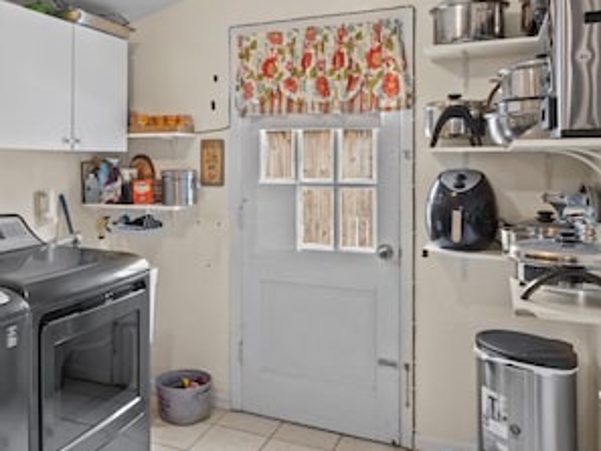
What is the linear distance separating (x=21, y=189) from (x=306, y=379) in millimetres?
1855

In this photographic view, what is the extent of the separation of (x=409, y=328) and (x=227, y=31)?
6.14ft

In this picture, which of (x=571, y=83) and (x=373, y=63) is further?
(x=373, y=63)

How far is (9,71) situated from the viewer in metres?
2.36

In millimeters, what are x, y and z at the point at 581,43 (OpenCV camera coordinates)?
(678, -460, 1560)

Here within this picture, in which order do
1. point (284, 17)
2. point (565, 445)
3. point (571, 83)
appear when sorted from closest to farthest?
1. point (571, 83)
2. point (565, 445)
3. point (284, 17)

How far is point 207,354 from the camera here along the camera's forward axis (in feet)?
11.7

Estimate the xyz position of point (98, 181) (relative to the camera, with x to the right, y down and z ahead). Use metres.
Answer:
(-1.21, -0.26, 3.35)

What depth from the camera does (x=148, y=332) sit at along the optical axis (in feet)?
8.01

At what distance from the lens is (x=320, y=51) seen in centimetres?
314

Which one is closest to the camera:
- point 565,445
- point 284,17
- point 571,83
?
point 571,83

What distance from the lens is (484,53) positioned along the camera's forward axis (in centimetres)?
286

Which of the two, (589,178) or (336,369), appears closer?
(589,178)

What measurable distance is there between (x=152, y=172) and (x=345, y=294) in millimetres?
1303

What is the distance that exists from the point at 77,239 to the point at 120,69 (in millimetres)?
1000

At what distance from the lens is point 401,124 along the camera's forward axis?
10.2ft

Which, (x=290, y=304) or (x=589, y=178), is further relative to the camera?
(x=290, y=304)

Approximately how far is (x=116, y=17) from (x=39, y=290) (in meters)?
2.06

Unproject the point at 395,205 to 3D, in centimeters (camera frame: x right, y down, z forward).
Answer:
(46, -12, 316)

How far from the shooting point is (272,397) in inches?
137

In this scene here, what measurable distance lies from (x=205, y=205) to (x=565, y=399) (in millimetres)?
1922

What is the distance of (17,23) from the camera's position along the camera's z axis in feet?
7.80

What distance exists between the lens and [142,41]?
3403mm
